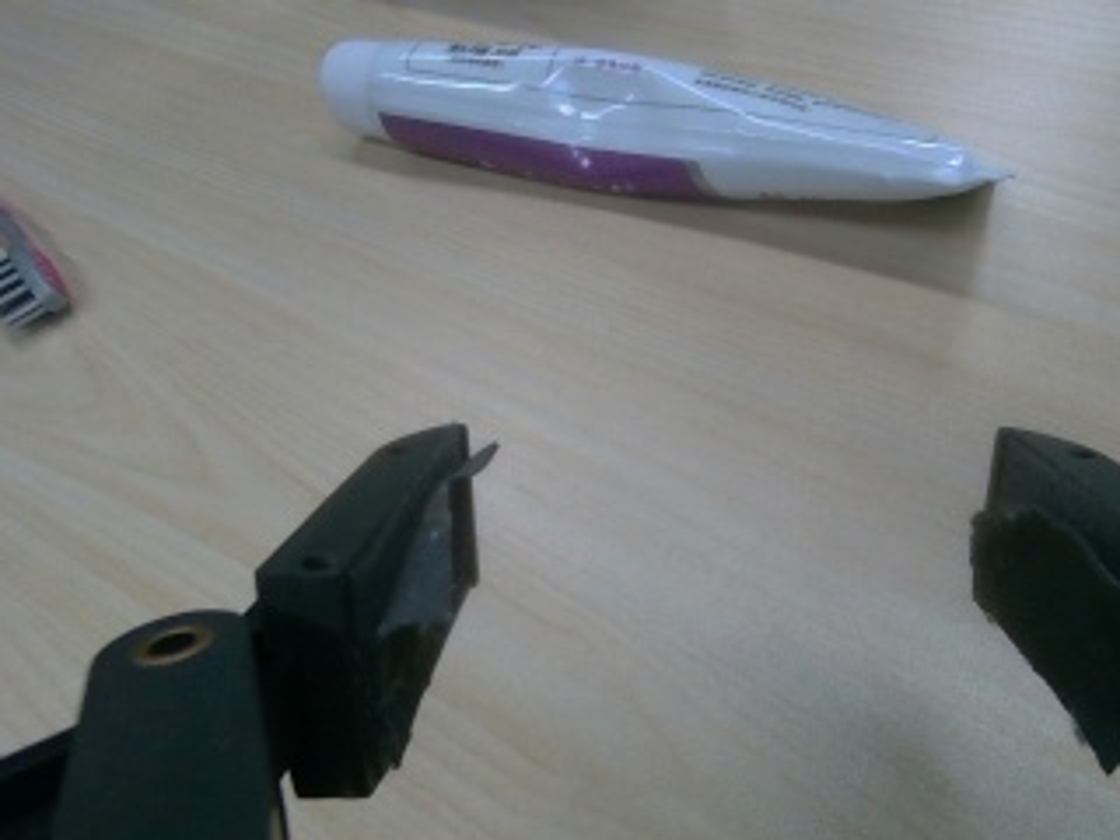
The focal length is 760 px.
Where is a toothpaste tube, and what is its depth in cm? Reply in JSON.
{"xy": [582, 117], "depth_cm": 20.7}
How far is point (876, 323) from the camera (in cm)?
18.1
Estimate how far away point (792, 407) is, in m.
0.170
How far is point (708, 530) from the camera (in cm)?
15.6
